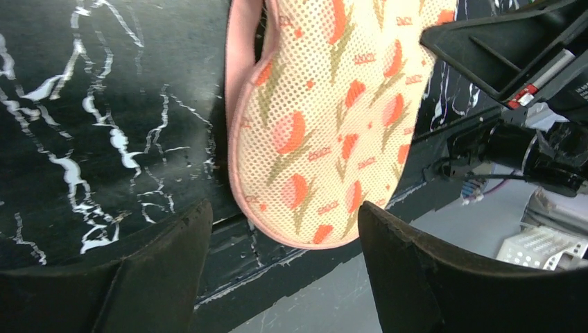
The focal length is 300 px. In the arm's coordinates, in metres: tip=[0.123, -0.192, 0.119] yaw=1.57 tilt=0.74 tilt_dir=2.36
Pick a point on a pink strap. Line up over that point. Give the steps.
Pink strap: at (245, 50)
Spot straight below the gripper: (212, 150)
Error right in the image ≈ 0.029 m
Error up in the image ≈ 0.072 m
Image right, in the arm's axes = (cos(yaw), sin(yaw)) = (cos(1.57), sin(1.57)) = (0.001, 1.000)
Image up, in the arm's axes = (-sin(yaw), cos(yaw)) = (-1.000, 0.001)
Move = error right · image right + error up · image up = 0.029 · (0.001, 1.000) + 0.072 · (-1.000, 0.001) = (-0.072, 0.029) m
Goal = tip + move = (0.123, -0.192) + (-0.072, 0.029) = (0.051, -0.163) m
Length of the move = √((-0.072)² + 0.029²) = 0.078 m
Already lined up (within 0.02 m)? 0.078 ≥ 0.02, so no
